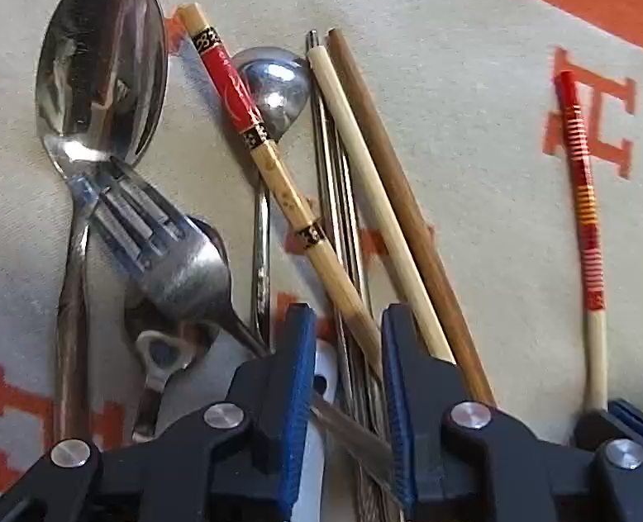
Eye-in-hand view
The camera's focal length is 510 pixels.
**Less than 0.34 m between the lens and point (230,117)?**
yes

**For this image, determine the depth of point (529,166). (Unit: m) Just the number.**
0.165

**ok so point (388,110) and point (402,443), which one is further away from the camera in this shot**
point (388,110)

**Give an estimate of the distance between point (447,211) and point (388,110). (Unit: m) Just the number.**
0.037

